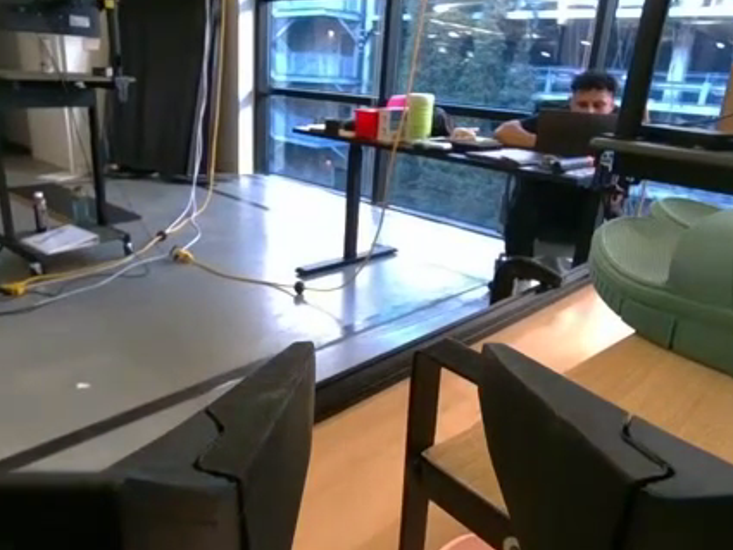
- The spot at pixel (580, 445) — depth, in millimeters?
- approximately 67 millimeters
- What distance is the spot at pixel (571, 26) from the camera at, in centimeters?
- approximately 312.4 centimeters
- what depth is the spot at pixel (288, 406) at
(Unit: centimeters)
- approximately 7.8 centimeters
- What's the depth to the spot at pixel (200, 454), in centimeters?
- approximately 6.3 centimeters
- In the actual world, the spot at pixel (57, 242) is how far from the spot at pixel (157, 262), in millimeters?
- approximately 567 millimeters
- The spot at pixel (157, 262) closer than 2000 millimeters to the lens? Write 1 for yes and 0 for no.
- 0
